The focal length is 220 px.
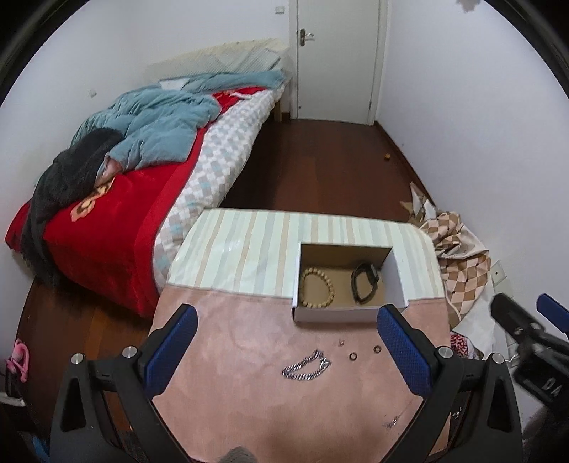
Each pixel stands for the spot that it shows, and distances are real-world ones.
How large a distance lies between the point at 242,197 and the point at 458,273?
3.905 ft

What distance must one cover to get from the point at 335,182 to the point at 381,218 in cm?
39.3

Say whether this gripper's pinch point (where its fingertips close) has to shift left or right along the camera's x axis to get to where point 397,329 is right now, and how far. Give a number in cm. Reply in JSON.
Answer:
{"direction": "right", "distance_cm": 5.0}

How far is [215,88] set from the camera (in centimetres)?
142.9

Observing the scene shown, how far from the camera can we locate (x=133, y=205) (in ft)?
1.545

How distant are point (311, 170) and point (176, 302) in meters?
1.302

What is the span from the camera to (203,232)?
1.606 ft

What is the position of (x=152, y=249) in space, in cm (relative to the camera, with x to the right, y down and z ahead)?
(-29.6, 1.7, 41.8)

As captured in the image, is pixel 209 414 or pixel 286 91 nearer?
pixel 209 414

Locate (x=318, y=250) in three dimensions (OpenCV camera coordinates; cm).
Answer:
(5.8, 1.7, 39.3)

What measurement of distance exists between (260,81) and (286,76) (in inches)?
18.06

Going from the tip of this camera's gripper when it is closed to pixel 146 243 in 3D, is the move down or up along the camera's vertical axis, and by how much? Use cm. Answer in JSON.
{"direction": "up", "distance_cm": 3.1}

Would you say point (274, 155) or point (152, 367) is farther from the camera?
point (274, 155)

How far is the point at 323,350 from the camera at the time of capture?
0.325m

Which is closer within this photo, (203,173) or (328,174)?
(203,173)

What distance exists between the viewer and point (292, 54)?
1550 millimetres

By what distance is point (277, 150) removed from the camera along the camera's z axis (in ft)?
5.418

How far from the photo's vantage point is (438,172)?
1.058m

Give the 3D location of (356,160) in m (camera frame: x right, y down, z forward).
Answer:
(0.551, -0.631, 1.563)

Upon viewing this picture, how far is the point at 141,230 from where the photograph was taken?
420 millimetres

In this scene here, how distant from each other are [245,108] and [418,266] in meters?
1.122

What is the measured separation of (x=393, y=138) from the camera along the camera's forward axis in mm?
1679

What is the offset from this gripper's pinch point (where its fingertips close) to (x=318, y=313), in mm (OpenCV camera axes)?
(49, 74, 186)

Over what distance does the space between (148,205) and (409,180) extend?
1.649 m

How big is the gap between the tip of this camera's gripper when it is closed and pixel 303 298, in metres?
0.263

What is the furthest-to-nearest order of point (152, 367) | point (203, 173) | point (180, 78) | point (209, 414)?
point (180, 78), point (203, 173), point (209, 414), point (152, 367)

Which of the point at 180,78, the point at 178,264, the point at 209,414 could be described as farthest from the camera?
the point at 180,78
